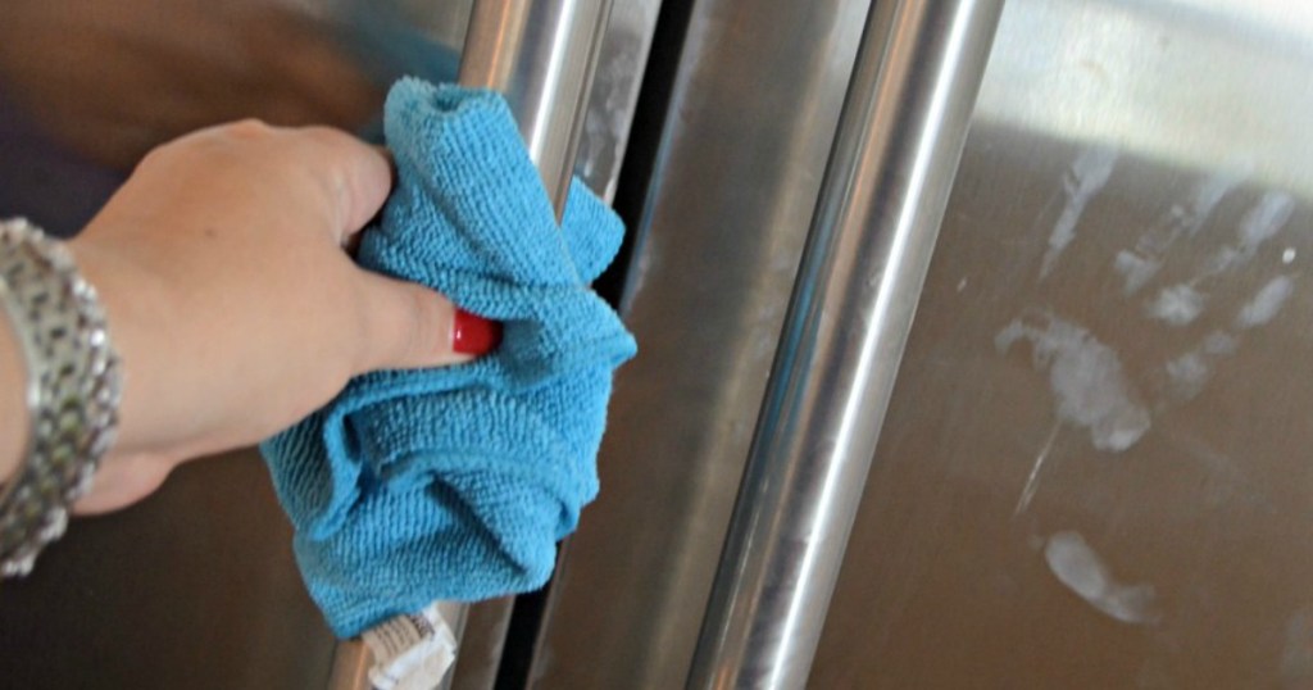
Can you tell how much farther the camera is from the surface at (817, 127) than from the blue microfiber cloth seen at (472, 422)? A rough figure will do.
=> The depth offset of the surface at (817, 127) relative to the blue microfiber cloth seen at (472, 422) is 13 cm.
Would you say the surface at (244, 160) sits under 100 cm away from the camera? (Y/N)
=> Y
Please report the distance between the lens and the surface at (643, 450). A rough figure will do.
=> From the viewpoint of this photo, the surface at (643, 450) is 84 cm away.
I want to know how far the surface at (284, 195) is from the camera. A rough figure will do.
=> The surface at (284, 195) lies at roughly 60 cm from the camera.
